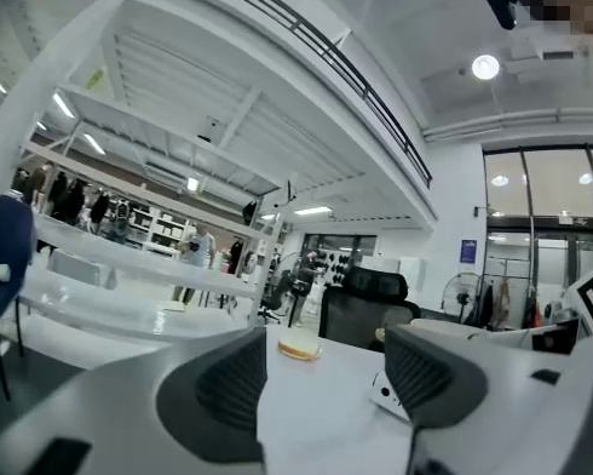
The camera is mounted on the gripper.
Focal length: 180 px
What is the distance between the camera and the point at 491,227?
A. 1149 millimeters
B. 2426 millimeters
B
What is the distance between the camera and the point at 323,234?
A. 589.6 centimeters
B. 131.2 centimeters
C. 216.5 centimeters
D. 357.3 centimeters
A
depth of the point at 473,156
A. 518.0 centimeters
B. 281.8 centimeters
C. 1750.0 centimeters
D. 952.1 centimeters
B
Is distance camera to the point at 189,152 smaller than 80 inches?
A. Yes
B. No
A
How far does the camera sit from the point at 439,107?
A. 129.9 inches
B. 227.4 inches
A
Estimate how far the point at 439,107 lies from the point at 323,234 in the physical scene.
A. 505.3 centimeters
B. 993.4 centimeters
A
